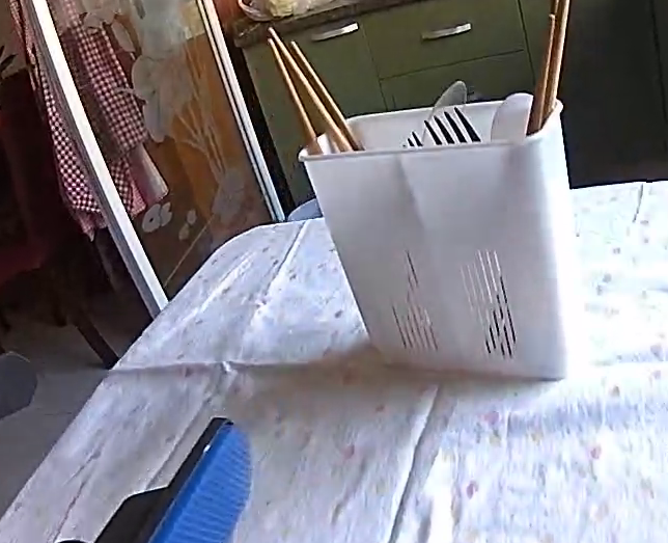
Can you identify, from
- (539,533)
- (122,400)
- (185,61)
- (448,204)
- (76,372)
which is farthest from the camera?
(76,372)

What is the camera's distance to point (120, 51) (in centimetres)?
140.3

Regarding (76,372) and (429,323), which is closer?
(429,323)

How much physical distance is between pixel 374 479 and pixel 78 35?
123.6 cm

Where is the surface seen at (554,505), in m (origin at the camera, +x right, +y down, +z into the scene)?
(0.108, 0.119, 0.295)

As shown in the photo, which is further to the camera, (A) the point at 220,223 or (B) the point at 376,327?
(A) the point at 220,223

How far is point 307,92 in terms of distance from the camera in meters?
0.387

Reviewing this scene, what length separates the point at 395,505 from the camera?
13.11 inches

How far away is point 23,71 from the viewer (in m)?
1.614

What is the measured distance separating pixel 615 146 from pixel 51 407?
204.6cm

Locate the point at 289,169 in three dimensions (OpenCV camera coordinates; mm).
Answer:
(-155, -344, 2169)

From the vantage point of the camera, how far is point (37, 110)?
167.0 cm

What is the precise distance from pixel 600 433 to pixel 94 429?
38.2cm

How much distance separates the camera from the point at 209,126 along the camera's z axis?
1786 mm

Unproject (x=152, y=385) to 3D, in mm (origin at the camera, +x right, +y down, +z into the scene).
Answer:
(-153, 93, 515)

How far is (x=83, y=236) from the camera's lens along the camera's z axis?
187.4 centimetres

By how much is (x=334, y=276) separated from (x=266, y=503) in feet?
0.830

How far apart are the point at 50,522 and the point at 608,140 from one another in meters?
1.949

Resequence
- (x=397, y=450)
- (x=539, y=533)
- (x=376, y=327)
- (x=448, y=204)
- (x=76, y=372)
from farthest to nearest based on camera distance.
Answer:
(x=76, y=372)
(x=376, y=327)
(x=397, y=450)
(x=448, y=204)
(x=539, y=533)

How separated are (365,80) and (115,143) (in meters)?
0.887

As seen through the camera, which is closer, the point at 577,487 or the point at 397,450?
the point at 577,487

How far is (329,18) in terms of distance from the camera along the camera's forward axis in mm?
1867

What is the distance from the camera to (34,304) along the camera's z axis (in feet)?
8.954
